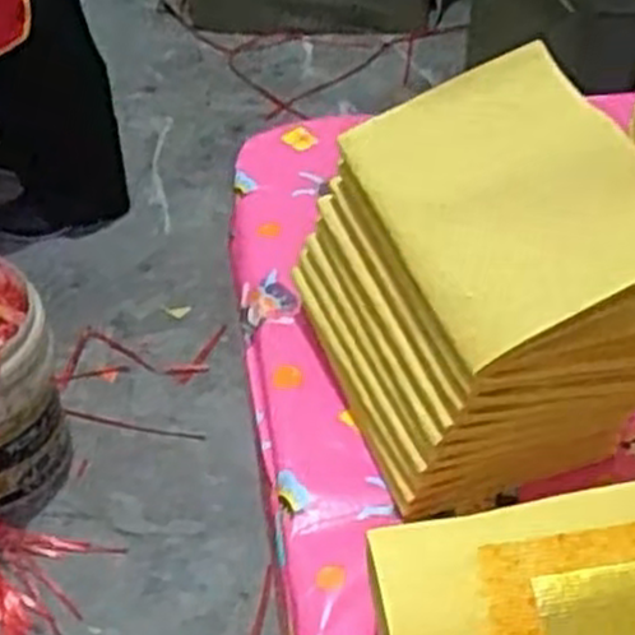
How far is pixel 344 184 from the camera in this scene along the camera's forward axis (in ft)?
1.636

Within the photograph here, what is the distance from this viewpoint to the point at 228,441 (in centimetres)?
142.1

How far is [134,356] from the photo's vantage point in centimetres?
158.7

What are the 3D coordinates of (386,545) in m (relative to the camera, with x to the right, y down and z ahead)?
(0.026, 0.086, 0.373)

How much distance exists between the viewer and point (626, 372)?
1.427 ft

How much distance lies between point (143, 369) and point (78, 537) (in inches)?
12.13

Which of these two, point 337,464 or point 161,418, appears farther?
point 161,418

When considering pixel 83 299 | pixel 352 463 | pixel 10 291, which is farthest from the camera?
pixel 83 299

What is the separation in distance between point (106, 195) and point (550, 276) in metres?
1.504

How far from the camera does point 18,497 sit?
4.470ft

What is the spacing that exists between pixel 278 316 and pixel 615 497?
0.805 feet

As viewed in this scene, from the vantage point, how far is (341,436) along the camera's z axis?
1.674ft

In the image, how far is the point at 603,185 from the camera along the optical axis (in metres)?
0.434

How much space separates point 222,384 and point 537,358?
43.53 inches

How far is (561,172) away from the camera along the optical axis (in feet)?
1.462

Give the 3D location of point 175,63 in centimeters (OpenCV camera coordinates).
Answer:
(-27.7, -50.3, 207.1)

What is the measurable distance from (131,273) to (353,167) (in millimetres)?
1226

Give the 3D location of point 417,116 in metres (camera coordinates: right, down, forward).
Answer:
(0.049, -0.097, 0.490)

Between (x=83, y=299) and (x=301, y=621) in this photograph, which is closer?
(x=301, y=621)

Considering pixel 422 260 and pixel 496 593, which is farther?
pixel 422 260

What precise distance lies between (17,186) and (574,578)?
163.1 cm

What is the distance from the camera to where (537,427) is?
447 mm

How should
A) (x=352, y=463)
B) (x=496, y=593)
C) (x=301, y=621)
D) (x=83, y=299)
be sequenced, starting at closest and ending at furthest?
(x=496, y=593)
(x=301, y=621)
(x=352, y=463)
(x=83, y=299)
